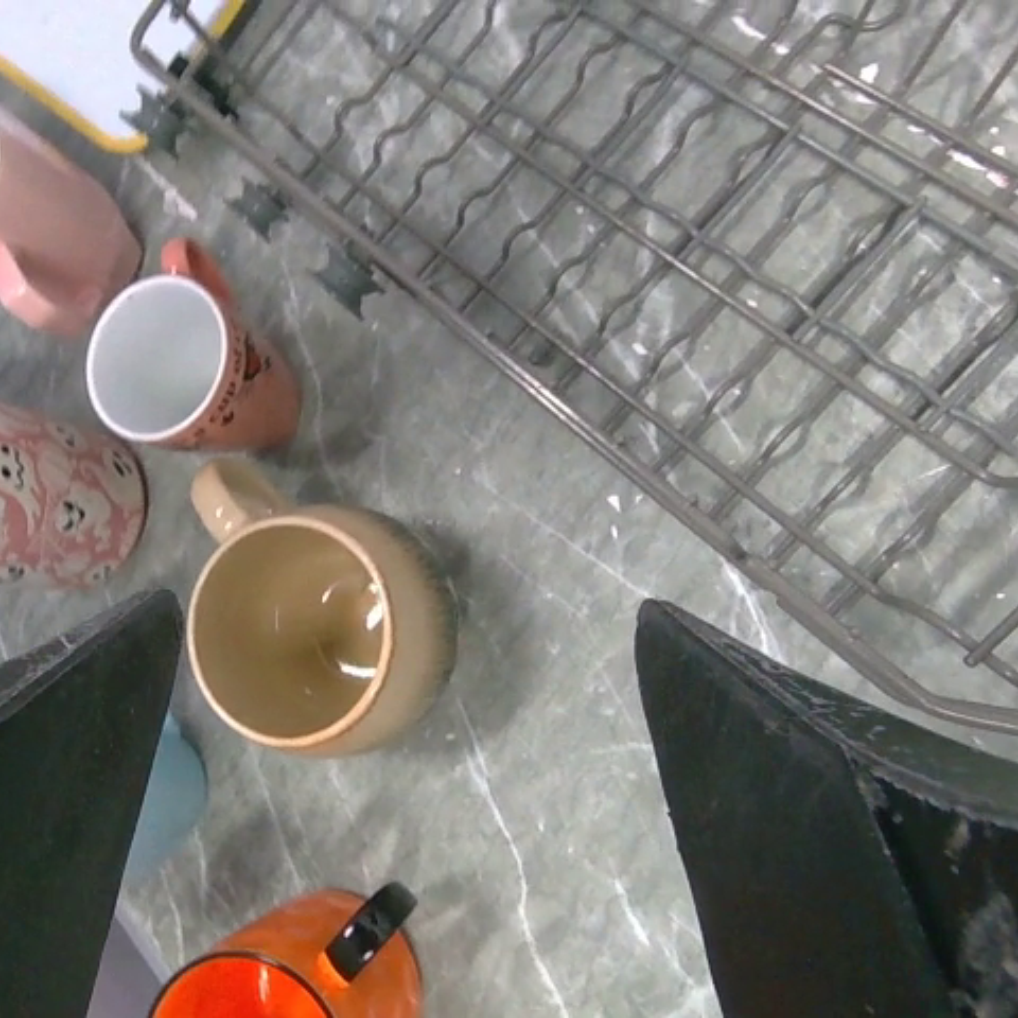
Q: I'm curious how wide the salmon mug at x=177, y=372 is. Report lengths in centimetres. Round it.
A: My estimate is 7 centimeters.
Q: What's nearer the camera in this picture, the orange mug at x=327, y=955 or the salmon mug at x=177, y=372?
A: Going with the orange mug.
Q: From the salmon mug at x=177, y=372, how far is the orange mug at x=327, y=955 (centimetres)? Round it.
A: I'd say 25 centimeters.
